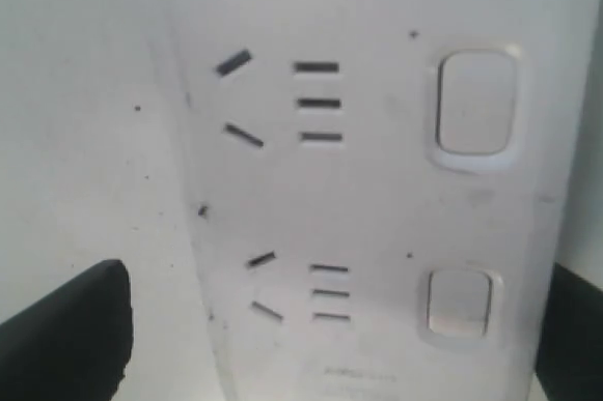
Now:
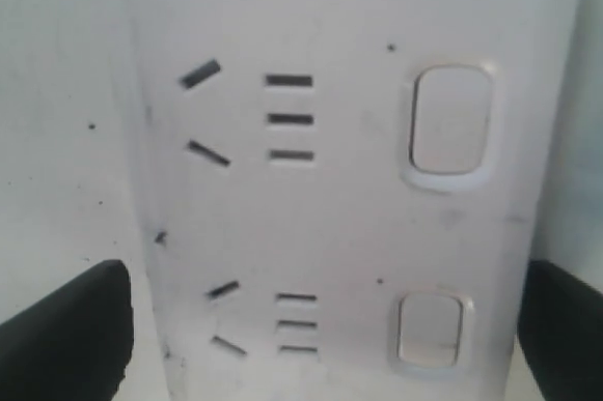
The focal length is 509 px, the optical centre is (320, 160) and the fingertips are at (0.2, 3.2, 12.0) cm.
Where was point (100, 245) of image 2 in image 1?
[148, 216]
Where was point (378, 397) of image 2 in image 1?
[408, 364]
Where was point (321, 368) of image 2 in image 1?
[353, 335]
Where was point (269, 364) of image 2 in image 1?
[304, 329]
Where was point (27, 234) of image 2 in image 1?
[83, 204]
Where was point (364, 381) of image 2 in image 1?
[395, 349]
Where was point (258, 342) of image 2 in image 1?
[294, 308]
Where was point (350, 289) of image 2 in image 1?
[380, 262]
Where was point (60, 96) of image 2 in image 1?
[108, 80]
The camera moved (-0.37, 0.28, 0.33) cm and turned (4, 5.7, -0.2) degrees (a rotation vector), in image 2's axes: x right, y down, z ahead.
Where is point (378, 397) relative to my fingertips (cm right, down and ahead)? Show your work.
Same point in image 1: (408, 364)
Lens distortion: small
Corrected for the turn = (408, 364) rotated by (-4, -5.7, 0.2) degrees = (358, 404)
Shift in x = 358 - 378 = -20 px
Pixels from centre = 358 - 320 = 38 px
Depth = (focal length * move right - pixels from centre * move ahead) / shift = (509 * (-0.37) - 38 * 0.33) / (-20) = (-188.33 - 12.54) / (-20) = -200.87 / (-20) = 10.0 cm
Right of the camera = (x - centre x) * depth / focal length = (378 - 320) * 10.0 / 509 = 1.1 cm
Down from the camera = (y - centre y) * depth / focal length = (397 - 160) * 10.0 / 509 = 4.7 cm
From the fingertips = (right, down, depth) - fingertips = (1.1, 4.7, 10.0) - (0.2, 3.2, 12.0) = (0.9, 1.5, -2.0) cm
Would the fingertips close on that exact spot? yes
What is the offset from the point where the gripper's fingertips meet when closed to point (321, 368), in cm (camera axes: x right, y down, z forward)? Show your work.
Same point in image 1: (353, 335)
Lens distortion: small
Corrected for the turn = (353, 335) rotated by (-4, -5.7, 0.2) degrees = (302, 376)
Shift in x = 302 - 321 = -19 px
Pixels from centre = 302 - 320 = -18 px
Depth = (focal length * move right - pixels from centre * move ahead) / shift = (509 * (-0.37) - (-18) * 0.33) / (-19) = (-188.33 - (-5.94)) / (-19) = -182.39 / (-19) = 9.6 cm
Right of the camera = (x - centre x) * depth / focal length = (321 - 320) * 9.6 / 509 = 0.0 cm
Down from the camera = (y - centre y) * depth / focal length = (368 - 160) * 9.6 / 509 = 3.9 cm
From the fingertips = (right, down, depth) - fingertips = (0.0, 3.9, 9.6) - (0.2, 3.2, 12.0) = (-0.2, 0.7, -2.4) cm
Would the fingertips close on that exact spot? yes
